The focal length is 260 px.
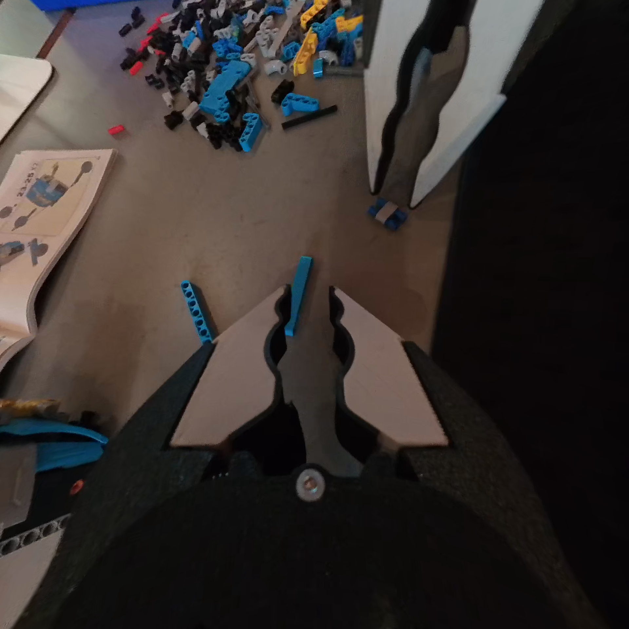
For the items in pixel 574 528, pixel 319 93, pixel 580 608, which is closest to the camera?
pixel 580 608

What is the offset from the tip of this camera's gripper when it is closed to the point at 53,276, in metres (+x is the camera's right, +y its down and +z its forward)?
(-0.225, -0.019, 0.075)

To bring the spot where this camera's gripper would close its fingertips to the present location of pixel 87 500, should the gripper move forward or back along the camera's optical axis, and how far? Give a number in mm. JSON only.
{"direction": "back", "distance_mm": 100}

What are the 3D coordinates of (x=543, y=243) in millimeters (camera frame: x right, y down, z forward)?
(120, -37, 139)

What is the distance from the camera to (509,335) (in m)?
0.131

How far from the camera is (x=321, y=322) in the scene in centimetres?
17.2

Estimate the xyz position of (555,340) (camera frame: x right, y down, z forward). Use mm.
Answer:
(114, 12, 125)

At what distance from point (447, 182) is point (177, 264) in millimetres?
207

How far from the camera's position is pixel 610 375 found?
0.384 ft

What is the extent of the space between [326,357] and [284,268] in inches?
2.75

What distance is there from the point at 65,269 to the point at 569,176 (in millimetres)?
366

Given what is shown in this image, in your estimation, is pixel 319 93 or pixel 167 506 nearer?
pixel 167 506

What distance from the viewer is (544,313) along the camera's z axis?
130mm

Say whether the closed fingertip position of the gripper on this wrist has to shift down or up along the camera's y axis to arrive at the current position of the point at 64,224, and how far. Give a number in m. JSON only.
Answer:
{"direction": "up", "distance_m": 0.066}

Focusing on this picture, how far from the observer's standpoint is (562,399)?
0.388 feet

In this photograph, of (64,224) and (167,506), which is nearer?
(167,506)

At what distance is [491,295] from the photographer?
13.8 centimetres

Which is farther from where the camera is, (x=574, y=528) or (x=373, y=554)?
(x=574, y=528)

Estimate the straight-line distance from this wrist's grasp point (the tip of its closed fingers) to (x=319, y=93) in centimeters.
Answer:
18.9

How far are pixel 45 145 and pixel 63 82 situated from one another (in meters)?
0.095

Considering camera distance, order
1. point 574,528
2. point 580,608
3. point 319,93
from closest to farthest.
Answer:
point 580,608
point 574,528
point 319,93

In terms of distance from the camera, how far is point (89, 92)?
0.292 m

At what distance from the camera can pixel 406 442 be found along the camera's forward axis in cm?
6.3

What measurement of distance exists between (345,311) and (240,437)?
0.064 metres

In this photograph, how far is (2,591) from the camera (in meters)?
0.163

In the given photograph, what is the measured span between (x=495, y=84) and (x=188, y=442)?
18.3 cm

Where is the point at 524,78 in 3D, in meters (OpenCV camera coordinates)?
(0.134, -0.151, 0.169)
